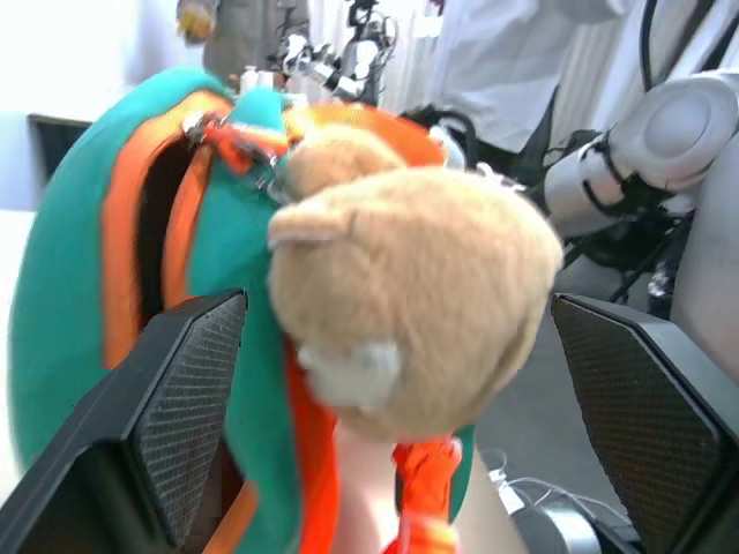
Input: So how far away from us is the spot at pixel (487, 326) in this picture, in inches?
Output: 4.1 in
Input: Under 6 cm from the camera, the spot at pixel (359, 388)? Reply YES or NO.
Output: NO
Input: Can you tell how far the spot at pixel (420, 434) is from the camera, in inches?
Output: 4.7 in
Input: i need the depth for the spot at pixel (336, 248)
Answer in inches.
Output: 4.3 in
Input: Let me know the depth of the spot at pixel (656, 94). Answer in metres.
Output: 0.289 m
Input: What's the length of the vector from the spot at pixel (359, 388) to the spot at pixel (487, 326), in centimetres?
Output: 3.5 cm
